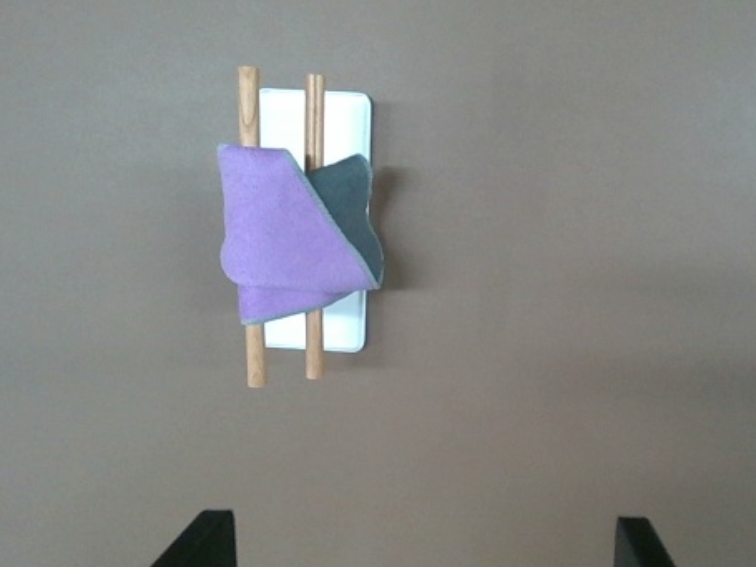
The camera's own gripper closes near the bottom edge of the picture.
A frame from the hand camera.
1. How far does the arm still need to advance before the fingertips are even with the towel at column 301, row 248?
about 33.3 centimeters
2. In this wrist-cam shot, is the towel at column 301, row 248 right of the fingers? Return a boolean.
false
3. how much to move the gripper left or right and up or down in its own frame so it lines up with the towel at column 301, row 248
11.6 centimeters left / 7.7 centimeters up
